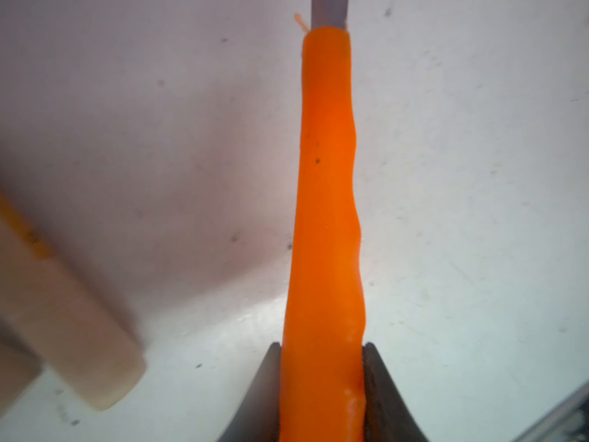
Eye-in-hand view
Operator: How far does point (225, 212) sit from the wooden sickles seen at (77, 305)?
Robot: approximately 69 mm
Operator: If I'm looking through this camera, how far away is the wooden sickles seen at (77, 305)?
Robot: approximately 112 mm
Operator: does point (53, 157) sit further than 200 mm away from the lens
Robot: no
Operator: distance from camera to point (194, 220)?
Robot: approximately 131 mm
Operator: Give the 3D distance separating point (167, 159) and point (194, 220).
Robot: approximately 30 mm
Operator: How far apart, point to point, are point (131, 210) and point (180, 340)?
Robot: approximately 68 mm
